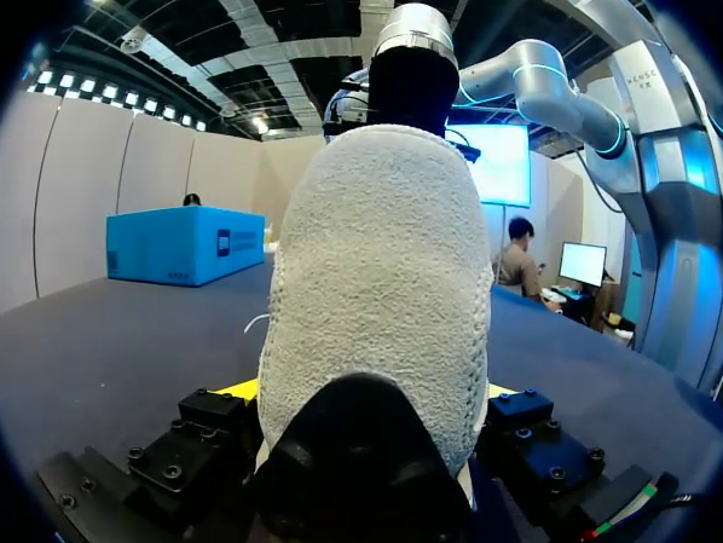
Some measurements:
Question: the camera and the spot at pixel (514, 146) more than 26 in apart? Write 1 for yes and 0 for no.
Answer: 1

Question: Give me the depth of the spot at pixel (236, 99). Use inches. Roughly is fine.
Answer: 154 in or so.

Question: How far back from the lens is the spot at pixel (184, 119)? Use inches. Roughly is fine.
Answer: That's 142 in.

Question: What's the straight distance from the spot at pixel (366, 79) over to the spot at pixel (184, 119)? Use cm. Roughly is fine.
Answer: I'd say 580 cm.

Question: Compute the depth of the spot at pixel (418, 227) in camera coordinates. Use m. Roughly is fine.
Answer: Roughly 0.06 m.

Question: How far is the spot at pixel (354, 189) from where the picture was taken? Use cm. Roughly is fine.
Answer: The depth is 7 cm.

